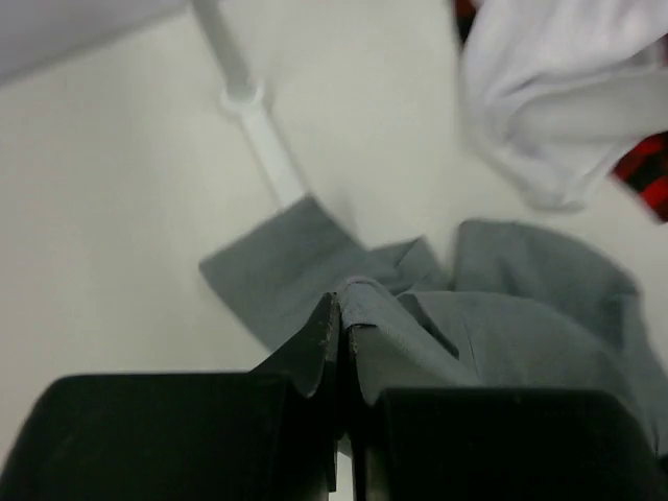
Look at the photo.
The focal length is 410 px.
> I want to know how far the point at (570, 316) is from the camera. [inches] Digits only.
15.1
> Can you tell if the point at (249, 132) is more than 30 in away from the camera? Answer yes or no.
No.
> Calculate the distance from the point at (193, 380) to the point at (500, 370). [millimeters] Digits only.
358
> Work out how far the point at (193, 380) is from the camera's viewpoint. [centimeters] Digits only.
3.5
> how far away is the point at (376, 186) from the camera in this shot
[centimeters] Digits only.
46.1
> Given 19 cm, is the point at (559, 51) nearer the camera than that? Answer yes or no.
No.
